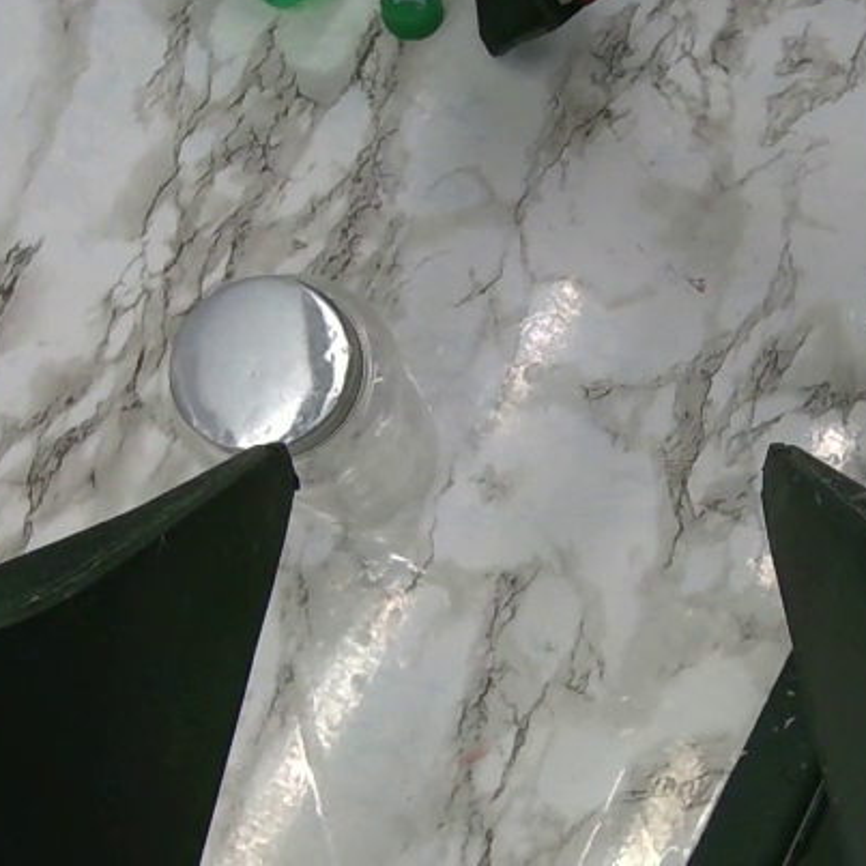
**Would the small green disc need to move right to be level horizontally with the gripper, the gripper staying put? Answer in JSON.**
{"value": true}

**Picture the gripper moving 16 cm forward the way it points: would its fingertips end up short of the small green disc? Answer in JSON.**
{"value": true}

